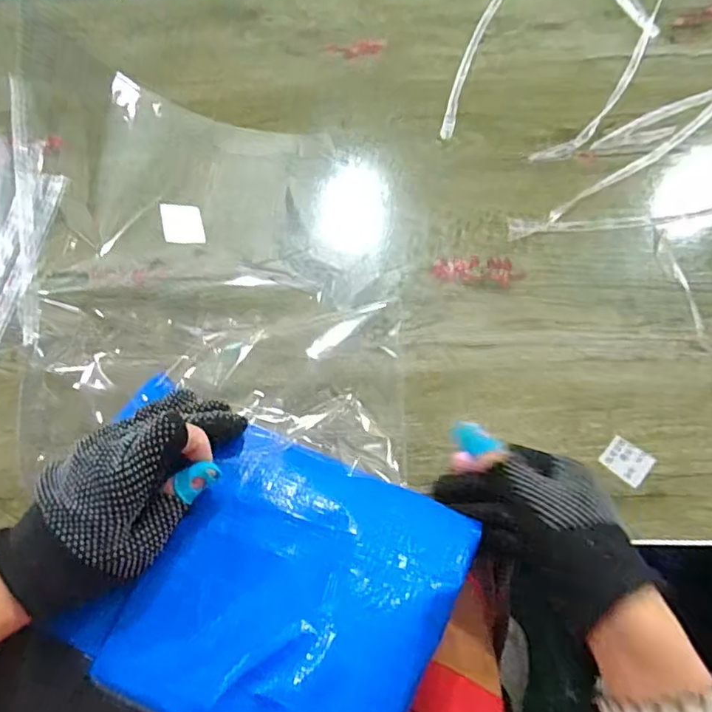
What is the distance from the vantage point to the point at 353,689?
292 millimetres

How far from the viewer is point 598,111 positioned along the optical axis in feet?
1.924

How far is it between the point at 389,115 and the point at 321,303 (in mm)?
222

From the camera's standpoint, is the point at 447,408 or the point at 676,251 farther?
the point at 676,251

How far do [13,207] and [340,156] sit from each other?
308 millimetres

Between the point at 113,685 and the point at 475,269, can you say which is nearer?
the point at 113,685

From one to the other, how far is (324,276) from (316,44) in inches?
11.48

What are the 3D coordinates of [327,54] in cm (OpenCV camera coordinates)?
(-3.3, -31.4, 61.1)

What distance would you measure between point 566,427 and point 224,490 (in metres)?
0.256

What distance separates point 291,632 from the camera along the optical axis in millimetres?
305

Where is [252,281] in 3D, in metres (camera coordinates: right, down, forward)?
(-0.089, -0.063, 0.486)

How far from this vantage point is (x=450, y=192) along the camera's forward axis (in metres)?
0.536

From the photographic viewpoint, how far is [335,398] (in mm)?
437

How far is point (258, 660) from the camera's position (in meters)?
0.297

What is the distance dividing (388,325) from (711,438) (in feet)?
0.796

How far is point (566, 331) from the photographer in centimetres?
47.9

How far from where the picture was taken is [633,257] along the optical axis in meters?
0.518

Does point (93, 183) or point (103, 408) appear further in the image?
point (93, 183)

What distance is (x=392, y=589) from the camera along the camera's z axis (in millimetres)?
320

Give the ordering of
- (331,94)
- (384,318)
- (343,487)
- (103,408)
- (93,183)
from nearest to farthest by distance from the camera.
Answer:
1. (343,487)
2. (103,408)
3. (384,318)
4. (93,183)
5. (331,94)

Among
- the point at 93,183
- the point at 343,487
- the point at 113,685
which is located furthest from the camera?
the point at 93,183

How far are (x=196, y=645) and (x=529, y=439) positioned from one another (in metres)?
0.269

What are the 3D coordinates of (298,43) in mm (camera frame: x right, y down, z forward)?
(-64, -332, 620)
